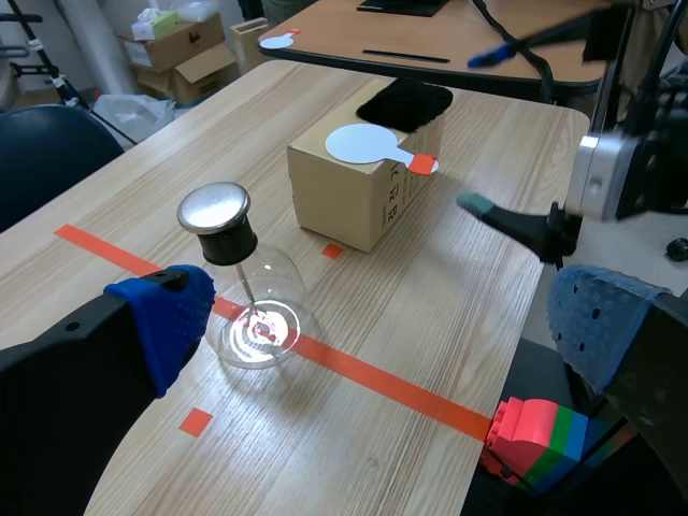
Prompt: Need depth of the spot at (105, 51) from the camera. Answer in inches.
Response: 82.2 in

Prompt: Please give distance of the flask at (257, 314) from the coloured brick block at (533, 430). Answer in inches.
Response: 8.4 in

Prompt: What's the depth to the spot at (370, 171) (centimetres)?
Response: 38.3 cm

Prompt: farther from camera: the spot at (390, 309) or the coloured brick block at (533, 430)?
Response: The spot at (390, 309)

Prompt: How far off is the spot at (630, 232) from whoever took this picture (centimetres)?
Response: 149.6 cm

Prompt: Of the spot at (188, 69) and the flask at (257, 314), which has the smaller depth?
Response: The flask at (257, 314)

